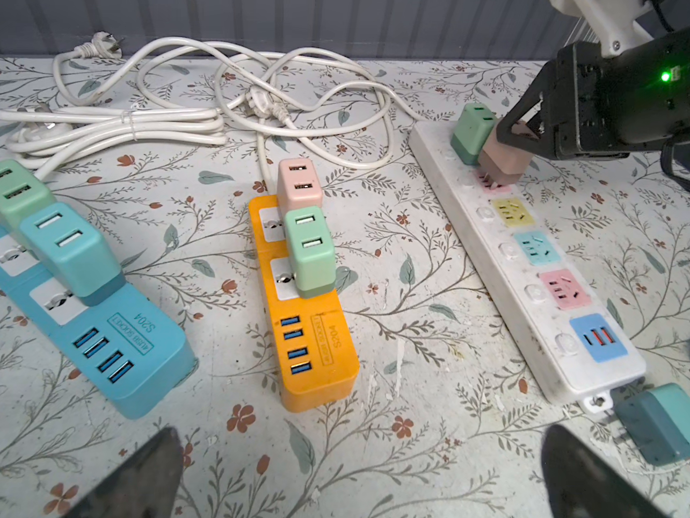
true width of the teal plug at column 308, row 236 (cm) ... 2.7
the teal plug at column 308, row 236 z distance from camera (cm) ... 22.7
real distance the orange power strip at column 319, row 364 to the teal plug at column 308, row 236 (cm) ... 7.5
